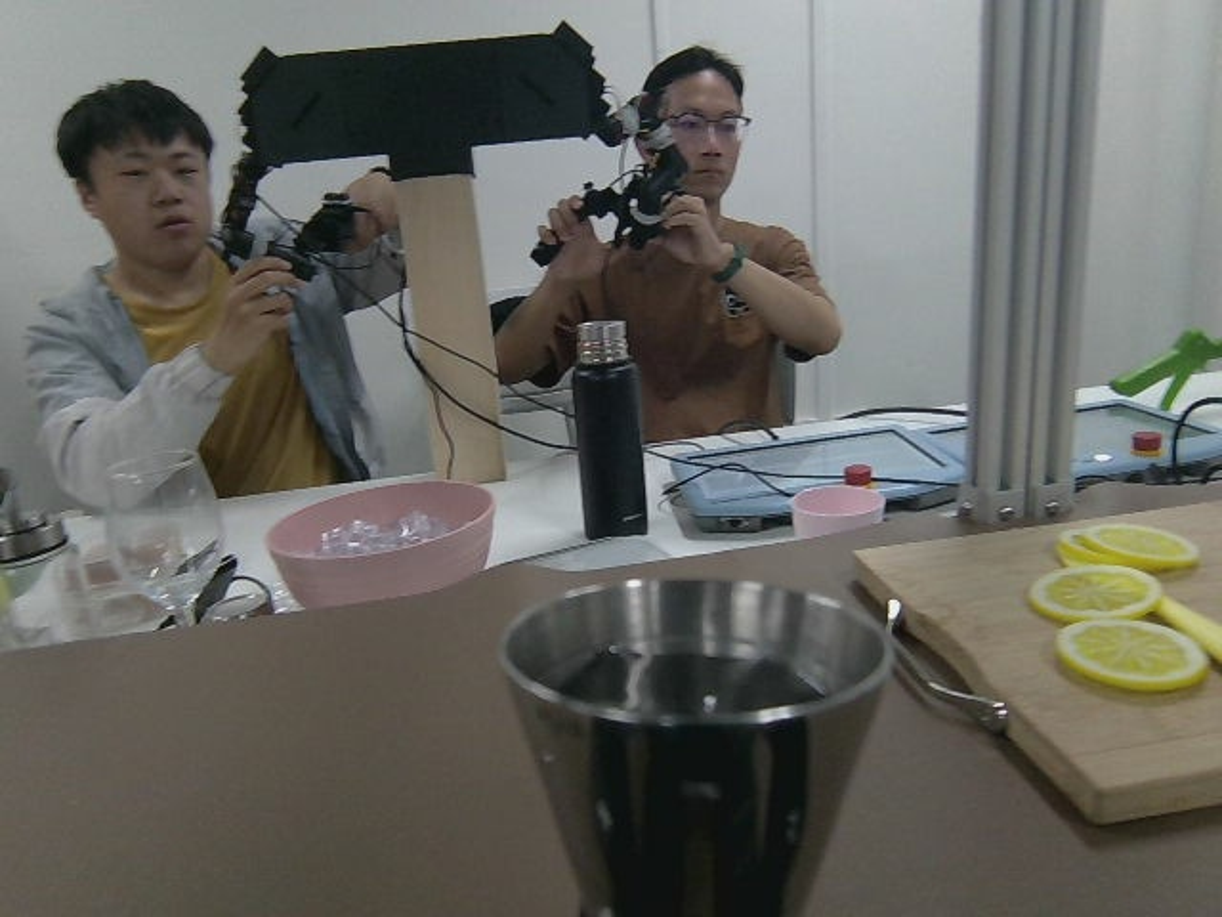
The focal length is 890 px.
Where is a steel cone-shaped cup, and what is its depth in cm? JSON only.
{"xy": [659, 816], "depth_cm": 17.5}
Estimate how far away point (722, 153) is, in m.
1.500
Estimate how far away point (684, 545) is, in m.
0.897
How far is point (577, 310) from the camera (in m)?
1.495
